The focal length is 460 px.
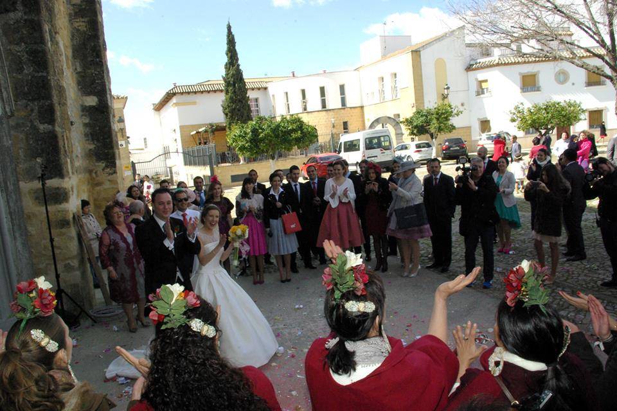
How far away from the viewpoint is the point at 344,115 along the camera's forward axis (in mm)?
40344

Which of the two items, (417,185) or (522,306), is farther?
(417,185)

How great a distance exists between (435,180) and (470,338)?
5025mm

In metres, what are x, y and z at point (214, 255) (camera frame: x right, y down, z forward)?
(-0.99, 0.52, 4.87)

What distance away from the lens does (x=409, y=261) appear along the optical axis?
7.21m

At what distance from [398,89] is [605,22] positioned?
24.7m

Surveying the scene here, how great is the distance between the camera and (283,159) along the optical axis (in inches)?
1149

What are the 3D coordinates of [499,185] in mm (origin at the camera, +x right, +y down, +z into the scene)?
(3176, -326, 7711)

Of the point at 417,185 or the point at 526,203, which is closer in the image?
the point at 417,185

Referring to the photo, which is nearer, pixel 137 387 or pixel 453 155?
pixel 137 387

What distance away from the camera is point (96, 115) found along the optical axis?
7980mm

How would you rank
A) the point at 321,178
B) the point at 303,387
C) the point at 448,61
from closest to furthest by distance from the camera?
the point at 303,387, the point at 321,178, the point at 448,61

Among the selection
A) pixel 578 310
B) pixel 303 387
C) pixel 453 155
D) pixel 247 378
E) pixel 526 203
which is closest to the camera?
pixel 247 378

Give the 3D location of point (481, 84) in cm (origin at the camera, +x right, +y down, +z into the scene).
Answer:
(1337, -935, 3584)

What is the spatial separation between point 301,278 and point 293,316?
5.58 feet

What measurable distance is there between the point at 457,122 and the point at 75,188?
1315 inches

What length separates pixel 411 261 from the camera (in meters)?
7.86

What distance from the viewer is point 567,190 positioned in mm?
5941

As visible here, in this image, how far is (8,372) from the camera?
1.73 m

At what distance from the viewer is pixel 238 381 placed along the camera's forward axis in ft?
5.70

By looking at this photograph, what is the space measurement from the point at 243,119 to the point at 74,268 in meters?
30.5

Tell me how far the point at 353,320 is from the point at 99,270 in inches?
232

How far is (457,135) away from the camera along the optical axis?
3578 centimetres
